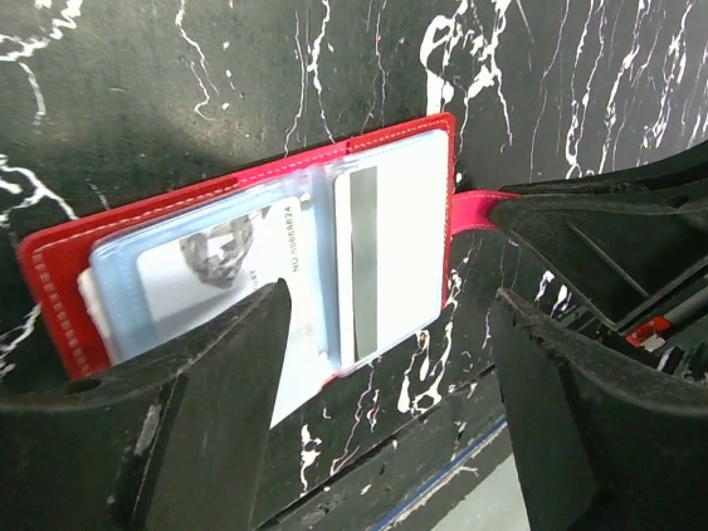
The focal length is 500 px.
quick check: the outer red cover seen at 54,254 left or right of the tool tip left
